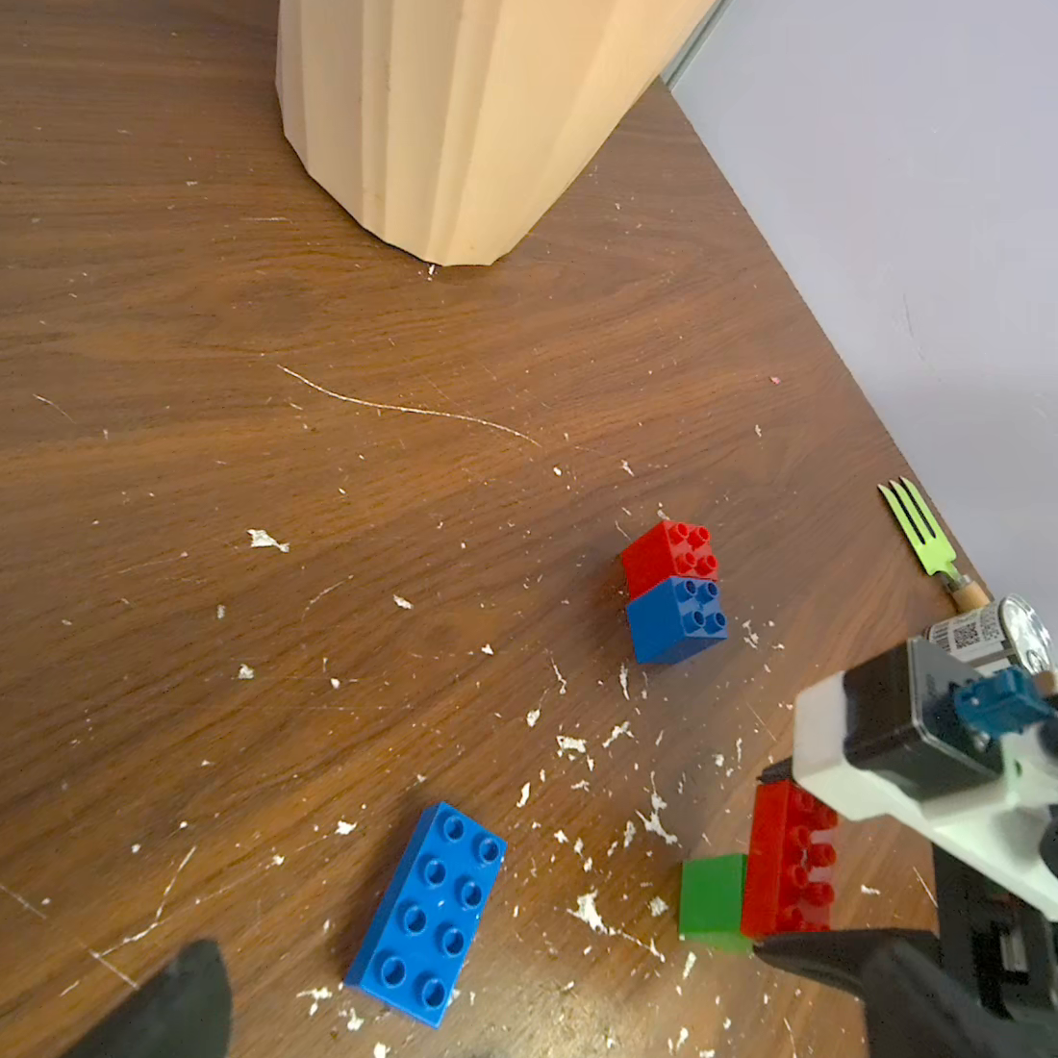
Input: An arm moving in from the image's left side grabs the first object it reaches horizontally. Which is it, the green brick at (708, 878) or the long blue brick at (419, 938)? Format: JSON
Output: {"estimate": "the long blue brick"}
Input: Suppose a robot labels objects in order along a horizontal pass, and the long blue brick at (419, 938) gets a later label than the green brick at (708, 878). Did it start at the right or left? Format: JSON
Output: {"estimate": "right"}
